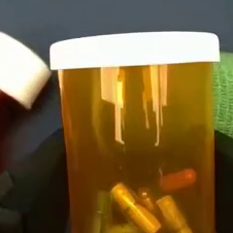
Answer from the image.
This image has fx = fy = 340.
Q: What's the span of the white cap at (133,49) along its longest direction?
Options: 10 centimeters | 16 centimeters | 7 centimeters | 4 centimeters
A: 4 centimeters
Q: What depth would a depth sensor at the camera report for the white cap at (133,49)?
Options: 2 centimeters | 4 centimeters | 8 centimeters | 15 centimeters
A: 8 centimeters
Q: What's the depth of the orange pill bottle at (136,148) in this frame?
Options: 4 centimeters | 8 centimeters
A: 8 centimeters
